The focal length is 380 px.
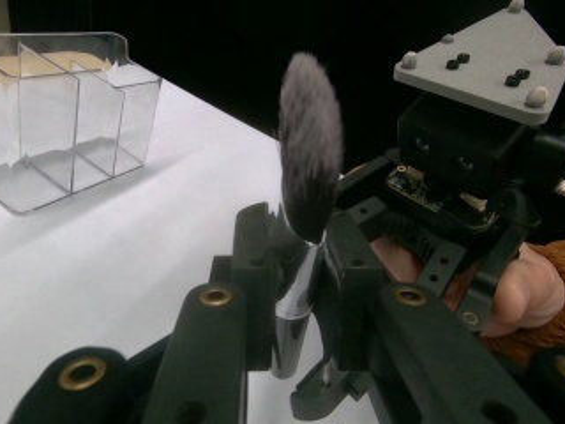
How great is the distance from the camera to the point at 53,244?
244mm

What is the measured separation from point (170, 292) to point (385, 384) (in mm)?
203

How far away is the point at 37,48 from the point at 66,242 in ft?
0.453

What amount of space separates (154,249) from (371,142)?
577 millimetres

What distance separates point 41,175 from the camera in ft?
0.815

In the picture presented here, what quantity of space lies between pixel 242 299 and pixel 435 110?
136mm

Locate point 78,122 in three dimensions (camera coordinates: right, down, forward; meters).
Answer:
(-0.139, -0.061, 0.251)

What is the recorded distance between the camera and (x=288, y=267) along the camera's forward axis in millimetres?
84

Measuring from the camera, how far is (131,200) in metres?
0.307

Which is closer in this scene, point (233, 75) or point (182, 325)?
point (182, 325)

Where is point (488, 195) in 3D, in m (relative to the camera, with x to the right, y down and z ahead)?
(0.087, -0.007, 0.169)

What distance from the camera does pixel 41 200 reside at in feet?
0.852

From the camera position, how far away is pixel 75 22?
0.972 metres

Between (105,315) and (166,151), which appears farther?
(166,151)

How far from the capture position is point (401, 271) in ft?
0.642

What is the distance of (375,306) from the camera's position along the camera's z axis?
0.074 metres

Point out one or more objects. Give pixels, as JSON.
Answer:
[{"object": "makeup brush", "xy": [309, 147]}]
